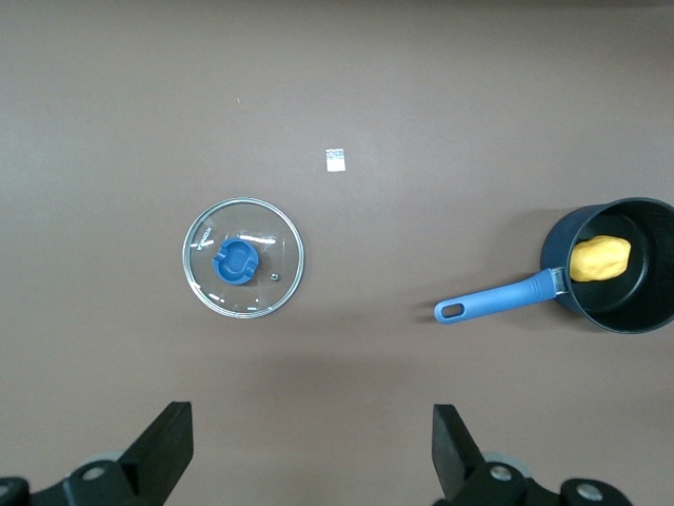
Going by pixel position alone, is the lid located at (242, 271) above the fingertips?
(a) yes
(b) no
(a)
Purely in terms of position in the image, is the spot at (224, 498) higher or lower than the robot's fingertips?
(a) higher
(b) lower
(b)
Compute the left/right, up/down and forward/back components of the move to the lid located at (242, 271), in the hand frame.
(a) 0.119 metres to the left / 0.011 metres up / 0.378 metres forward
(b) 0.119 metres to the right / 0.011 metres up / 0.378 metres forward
(a)
